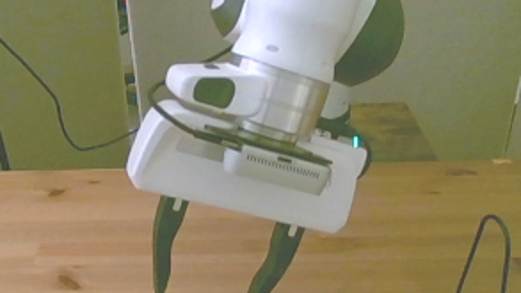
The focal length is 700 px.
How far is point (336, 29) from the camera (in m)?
0.541
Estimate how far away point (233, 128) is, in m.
0.565
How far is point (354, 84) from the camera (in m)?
0.664
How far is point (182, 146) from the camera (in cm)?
56.2
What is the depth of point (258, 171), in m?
0.585
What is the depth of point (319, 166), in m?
0.600
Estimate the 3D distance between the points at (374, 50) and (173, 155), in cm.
21.5
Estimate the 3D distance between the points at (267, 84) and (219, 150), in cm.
6.9
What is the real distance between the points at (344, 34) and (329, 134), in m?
0.090
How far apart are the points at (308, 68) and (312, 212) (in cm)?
13.1
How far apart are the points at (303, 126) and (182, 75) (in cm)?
10.5
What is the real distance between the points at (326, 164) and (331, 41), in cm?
10.6
